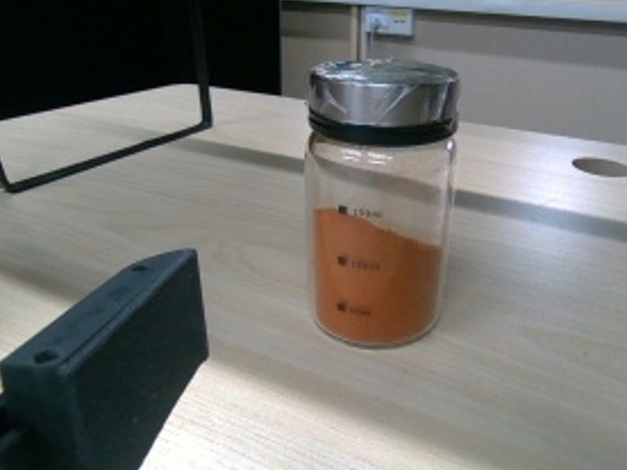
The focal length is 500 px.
<question>Answer this for the image: the point at (444, 214) closer to the camera than the point at (221, 241)?</question>
<answer>yes</answer>
<question>What's the depth to the point at (89, 171) (centimetres)? Round it.</question>
<answer>~42 cm</answer>
<question>How far is the point at (273, 7) located from the point at (541, 76) (centimetres)? Round it.</question>
<answer>~88 cm</answer>
<question>How far do you reckon the point at (221, 241) is from the point at (89, 171) (centimetres)? Round it.</question>
<answer>~17 cm</answer>
<question>how far past the point at (248, 312) is the point at (273, 7), depth-wise
[centimetres] Round it.</question>
<answer>~114 cm</answer>
